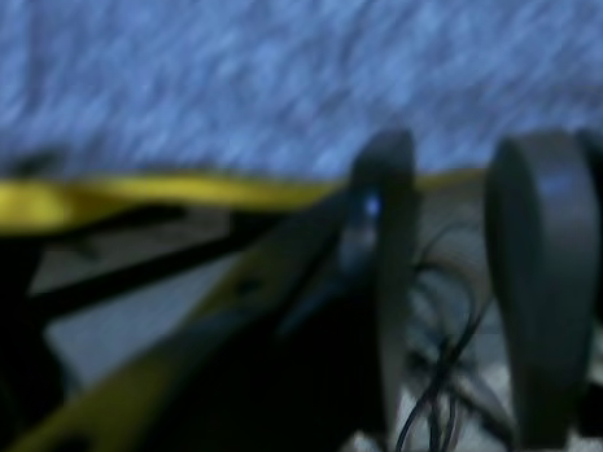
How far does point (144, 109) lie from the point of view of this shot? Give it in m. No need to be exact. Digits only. 0.16
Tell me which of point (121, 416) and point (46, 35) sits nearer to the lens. point (121, 416)
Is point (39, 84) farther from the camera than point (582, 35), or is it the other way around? point (39, 84)
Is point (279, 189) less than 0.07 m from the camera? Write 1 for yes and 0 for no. 0
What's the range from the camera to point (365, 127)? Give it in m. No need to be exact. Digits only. 0.15
